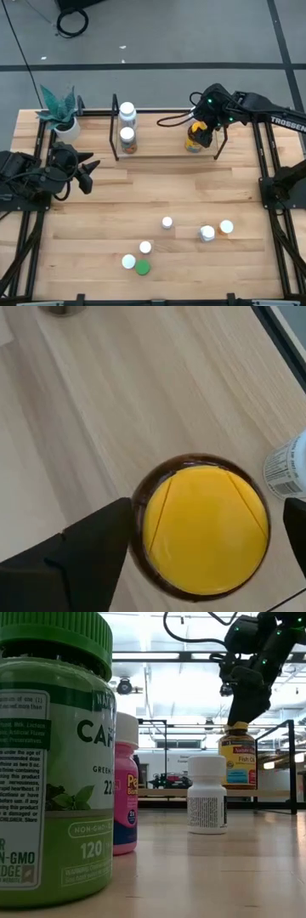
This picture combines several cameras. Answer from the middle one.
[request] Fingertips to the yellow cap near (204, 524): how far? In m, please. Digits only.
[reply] 0.015
